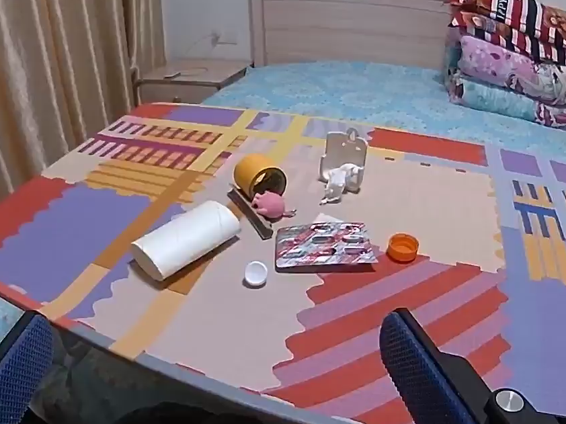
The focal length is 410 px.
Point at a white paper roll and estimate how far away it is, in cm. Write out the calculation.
Position in the image: (187, 245)
Endpoints: (173, 218), (198, 260)
Size in pixels = √((198 - 173)² + (260 - 218)²) = 49 px
Actual size ≈ 4.9 cm
Distance = focal length · actual size / size in pixels = 410 · 4.9 / 49 = 41.0 cm
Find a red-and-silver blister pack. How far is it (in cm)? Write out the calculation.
Position in the image: (325, 247)
Endpoints: (276, 247), (370, 241)
Size in pixels = √((370 - 276)² + (247 - 241)²) = 94 px
Actual size ≈ 9.2 cm
Distance = focal length · actual size / size in pixels = 410 · 9.2 / 94 = 40.1 cm
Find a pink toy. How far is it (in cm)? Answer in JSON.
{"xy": [269, 207], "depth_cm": 43.4}
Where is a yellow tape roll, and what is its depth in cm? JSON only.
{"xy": [258, 171], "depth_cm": 43.9}
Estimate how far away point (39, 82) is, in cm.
158.7
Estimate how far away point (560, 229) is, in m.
0.36
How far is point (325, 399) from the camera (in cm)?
25.9
